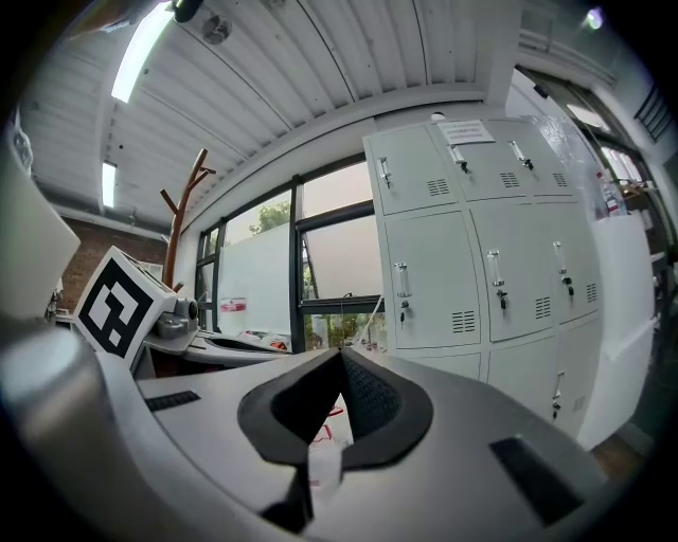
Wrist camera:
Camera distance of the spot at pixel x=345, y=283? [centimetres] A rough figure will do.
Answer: 145 cm.
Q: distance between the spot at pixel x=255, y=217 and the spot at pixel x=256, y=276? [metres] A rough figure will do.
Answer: 0.87 m.
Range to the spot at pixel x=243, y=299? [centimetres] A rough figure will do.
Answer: 112 cm.
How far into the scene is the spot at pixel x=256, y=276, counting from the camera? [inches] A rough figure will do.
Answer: 73 in.
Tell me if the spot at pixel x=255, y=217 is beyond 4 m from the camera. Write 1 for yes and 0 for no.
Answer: 0
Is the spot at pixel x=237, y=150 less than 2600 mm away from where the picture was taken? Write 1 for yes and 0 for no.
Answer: 1
